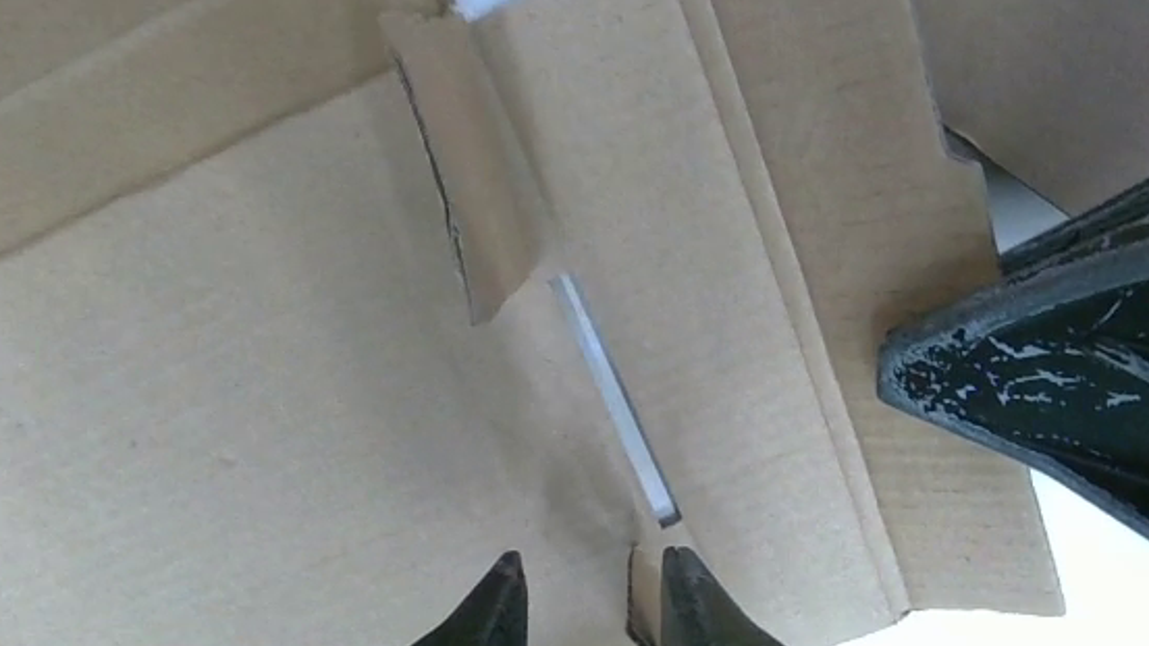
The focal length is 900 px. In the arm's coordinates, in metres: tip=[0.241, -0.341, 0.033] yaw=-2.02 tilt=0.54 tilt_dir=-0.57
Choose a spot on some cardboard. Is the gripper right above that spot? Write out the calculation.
Cardboard: at (1106, 57)
Spot straight below the gripper: (592, 526)
Error right in the picture: about 0.081 m
Error up in the picture: about 0.081 m
Picture right, in the arm's axes = (cos(yaw), sin(yaw)) = (cos(-2.02), sin(-2.02)) = (-0.434, -0.901)
Picture up, in the arm's axes = (-sin(yaw), cos(yaw)) = (0.901, -0.434)
Move = error right * picture right + error up * picture up = 0.081 * (-0.434, -0.901) + 0.081 * (0.901, -0.434) = (0.038, -0.108) m
New position = tip + move = (0.241, -0.341) + (0.038, -0.108) = (0.279, -0.449) m
Length of the move = sqrt(0.038^2 + (-0.108)^2) = 0.114 m
Lined up (within 0.02 m)? 0.114 >= 0.02, so no
